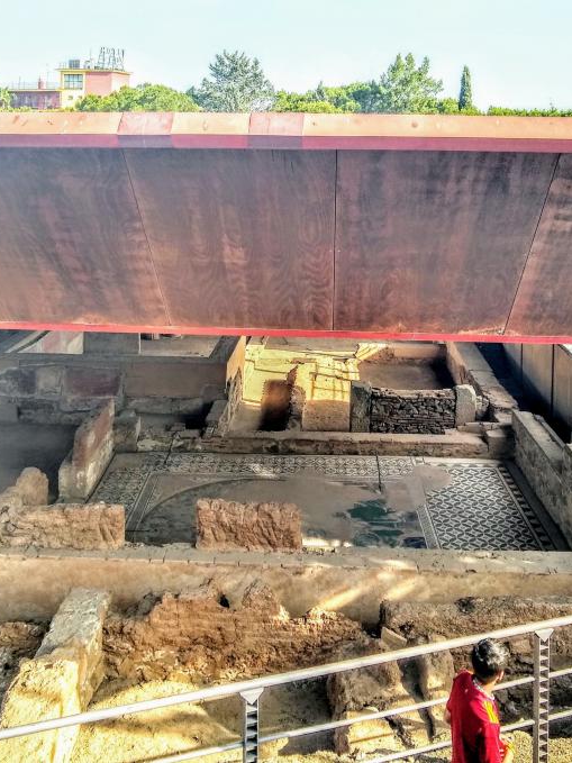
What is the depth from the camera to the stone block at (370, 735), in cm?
378.7
